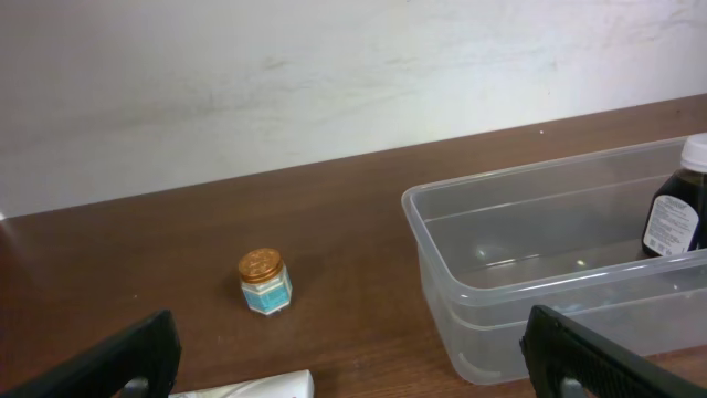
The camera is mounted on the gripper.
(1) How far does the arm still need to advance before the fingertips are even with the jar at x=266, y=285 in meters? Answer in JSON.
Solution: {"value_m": 0.179}
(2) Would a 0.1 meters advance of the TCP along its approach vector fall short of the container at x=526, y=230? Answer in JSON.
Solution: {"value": true}
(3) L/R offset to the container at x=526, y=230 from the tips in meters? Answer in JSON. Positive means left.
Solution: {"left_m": -0.160}
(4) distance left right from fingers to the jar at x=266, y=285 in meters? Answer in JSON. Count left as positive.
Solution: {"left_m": 0.077}
